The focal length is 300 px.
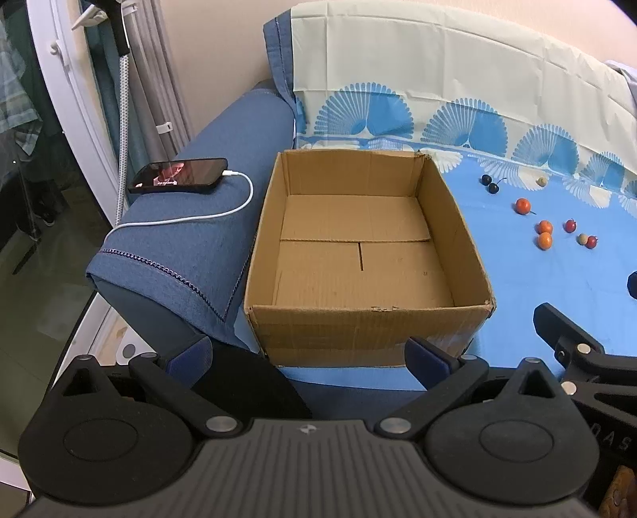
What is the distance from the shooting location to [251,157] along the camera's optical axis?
49.9cm

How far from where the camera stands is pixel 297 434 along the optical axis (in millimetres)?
57

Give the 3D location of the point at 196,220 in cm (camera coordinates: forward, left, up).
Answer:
(37.4, 15.3, 6.1)

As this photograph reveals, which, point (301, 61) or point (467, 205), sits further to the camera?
point (301, 61)

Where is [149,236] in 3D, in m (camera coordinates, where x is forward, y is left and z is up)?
(0.340, 0.206, 0.039)

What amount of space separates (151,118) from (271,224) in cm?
64.8

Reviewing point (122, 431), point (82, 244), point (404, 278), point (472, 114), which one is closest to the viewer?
point (122, 431)

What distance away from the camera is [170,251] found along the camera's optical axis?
1.099ft

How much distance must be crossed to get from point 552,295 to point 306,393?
0.481 metres

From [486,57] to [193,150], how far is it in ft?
2.531

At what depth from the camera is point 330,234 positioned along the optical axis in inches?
20.32

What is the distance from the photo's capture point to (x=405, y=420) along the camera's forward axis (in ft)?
0.198

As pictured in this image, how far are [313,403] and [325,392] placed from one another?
0.033m

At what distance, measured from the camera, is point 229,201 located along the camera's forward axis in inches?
16.06

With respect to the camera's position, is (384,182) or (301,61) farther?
(301,61)

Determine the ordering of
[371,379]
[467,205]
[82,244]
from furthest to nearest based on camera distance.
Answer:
[82,244] → [467,205] → [371,379]

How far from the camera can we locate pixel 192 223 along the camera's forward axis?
14.56 inches

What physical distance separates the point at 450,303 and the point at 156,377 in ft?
1.368

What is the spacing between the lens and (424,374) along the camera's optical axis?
0.112 metres

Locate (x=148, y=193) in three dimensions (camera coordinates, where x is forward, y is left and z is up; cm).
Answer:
(40.2, 25.1, 11.4)

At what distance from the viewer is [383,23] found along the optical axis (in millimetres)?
551

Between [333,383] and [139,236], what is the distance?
0.323 metres
